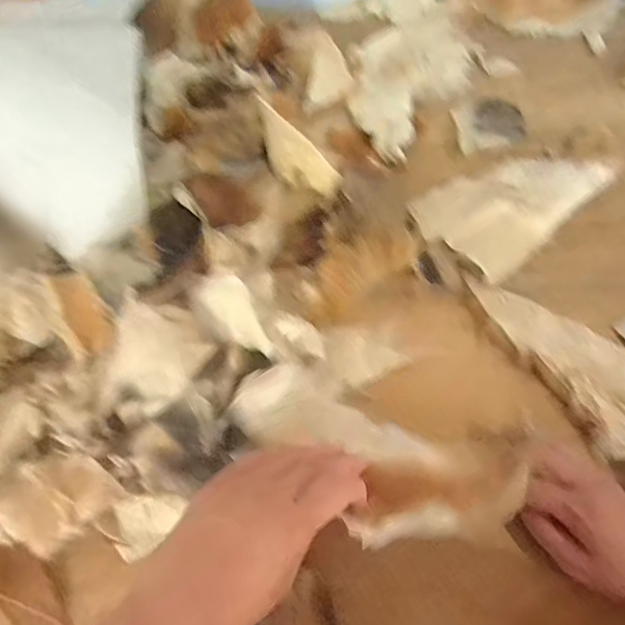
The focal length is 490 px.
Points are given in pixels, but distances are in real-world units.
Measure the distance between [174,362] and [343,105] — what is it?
0.396 meters

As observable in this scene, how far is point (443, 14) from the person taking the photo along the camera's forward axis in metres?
0.707

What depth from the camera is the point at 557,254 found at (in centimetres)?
53.0

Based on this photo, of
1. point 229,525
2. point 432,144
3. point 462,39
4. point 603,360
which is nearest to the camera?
point 229,525

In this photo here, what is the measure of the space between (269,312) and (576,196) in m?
0.358

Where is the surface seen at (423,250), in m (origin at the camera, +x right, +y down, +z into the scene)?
(0.120, -0.068, 0.530)

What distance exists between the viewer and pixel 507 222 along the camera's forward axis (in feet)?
1.725

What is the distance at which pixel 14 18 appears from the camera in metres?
0.498

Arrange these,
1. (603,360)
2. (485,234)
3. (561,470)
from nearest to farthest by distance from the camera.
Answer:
1. (561,470)
2. (603,360)
3. (485,234)

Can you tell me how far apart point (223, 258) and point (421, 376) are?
9.49 inches

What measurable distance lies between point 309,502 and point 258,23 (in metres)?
0.648

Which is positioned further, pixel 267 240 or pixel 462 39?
pixel 462 39

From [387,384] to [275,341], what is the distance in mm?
117

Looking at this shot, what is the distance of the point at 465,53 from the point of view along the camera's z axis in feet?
2.216

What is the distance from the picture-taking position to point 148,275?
49.8cm

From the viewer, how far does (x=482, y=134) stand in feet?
1.974

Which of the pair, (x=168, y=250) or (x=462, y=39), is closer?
(x=168, y=250)

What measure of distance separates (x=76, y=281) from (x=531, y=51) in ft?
2.283

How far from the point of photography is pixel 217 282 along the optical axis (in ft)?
1.597

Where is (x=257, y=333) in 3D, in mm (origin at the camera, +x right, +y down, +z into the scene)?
(-53, 21, 470)

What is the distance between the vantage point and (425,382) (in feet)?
1.572

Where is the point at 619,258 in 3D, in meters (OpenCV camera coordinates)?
(0.338, -0.060, 0.538)
